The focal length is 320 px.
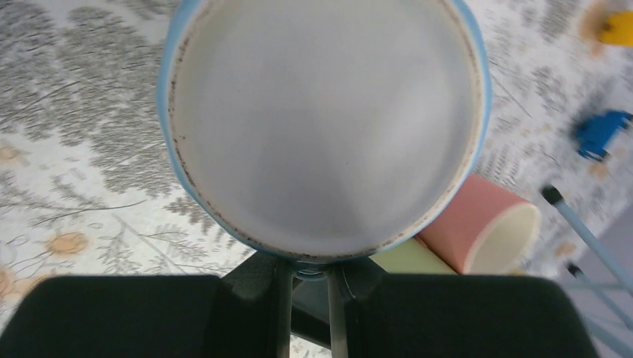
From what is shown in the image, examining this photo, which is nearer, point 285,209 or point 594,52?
point 285,209

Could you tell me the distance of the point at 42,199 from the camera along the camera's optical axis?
0.634 feet

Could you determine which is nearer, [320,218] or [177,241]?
[320,218]

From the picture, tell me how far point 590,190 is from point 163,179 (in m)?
0.644

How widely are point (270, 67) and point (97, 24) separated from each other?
0.156 meters

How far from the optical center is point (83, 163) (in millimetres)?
194

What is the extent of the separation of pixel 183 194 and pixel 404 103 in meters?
0.198

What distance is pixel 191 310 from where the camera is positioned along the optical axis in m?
0.032

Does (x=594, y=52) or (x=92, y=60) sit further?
(x=594, y=52)

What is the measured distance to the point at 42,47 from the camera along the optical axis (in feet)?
0.532

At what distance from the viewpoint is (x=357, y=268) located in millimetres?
87

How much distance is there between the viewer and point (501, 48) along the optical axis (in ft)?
0.986

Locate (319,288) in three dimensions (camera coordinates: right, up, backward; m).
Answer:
(0.002, -0.112, -0.340)

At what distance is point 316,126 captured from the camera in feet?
0.246

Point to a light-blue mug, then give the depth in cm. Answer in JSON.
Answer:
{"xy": [321, 127], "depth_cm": 7.5}

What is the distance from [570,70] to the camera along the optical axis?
0.362m

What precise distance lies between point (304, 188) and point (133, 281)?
50 mm

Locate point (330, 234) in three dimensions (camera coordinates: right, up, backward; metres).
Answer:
(0.003, -0.014, -0.085)
